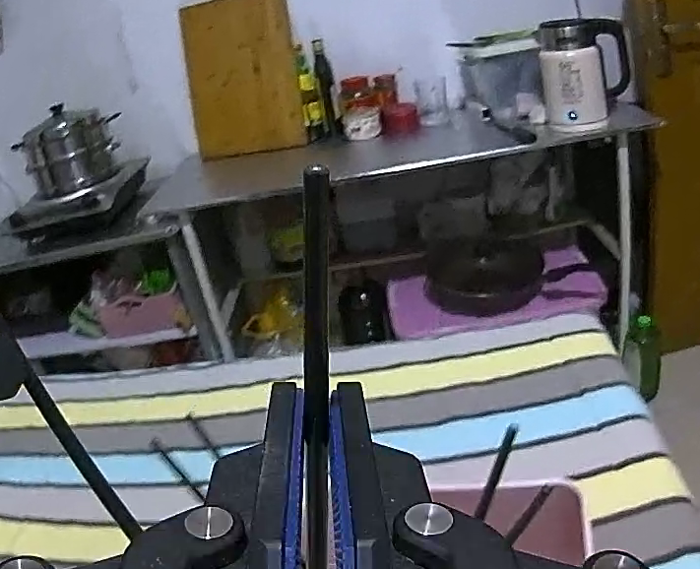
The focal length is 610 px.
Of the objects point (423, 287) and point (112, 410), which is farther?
point (423, 287)

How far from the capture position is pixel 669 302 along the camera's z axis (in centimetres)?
151.6

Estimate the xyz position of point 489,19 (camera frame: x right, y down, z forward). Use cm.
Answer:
(39.7, -72.7, 153.6)

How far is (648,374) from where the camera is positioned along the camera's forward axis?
1.422m

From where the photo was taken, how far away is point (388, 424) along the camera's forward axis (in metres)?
0.567

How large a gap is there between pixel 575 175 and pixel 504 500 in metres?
1.511

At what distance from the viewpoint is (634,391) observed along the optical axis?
0.525m

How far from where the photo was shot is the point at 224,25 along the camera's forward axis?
151.0cm

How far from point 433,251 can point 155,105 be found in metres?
0.894

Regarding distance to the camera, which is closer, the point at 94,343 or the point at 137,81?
the point at 94,343

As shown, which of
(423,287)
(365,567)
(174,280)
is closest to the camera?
(365,567)

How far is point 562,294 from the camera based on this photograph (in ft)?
4.611

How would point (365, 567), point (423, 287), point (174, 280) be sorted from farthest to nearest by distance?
point (423, 287) > point (174, 280) > point (365, 567)

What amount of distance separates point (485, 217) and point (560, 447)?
47.03 inches

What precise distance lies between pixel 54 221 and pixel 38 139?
0.233 meters

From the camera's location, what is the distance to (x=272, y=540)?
0.076 m

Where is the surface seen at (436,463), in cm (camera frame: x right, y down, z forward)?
(7.6, 15.4, 50.6)

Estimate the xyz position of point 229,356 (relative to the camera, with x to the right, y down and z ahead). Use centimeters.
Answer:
(-29.7, 18.2, 148.6)

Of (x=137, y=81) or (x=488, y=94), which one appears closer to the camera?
(x=488, y=94)

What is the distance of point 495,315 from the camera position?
140.2 centimetres

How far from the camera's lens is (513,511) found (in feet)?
0.971

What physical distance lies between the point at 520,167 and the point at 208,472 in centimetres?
125.4

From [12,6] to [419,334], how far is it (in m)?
1.510
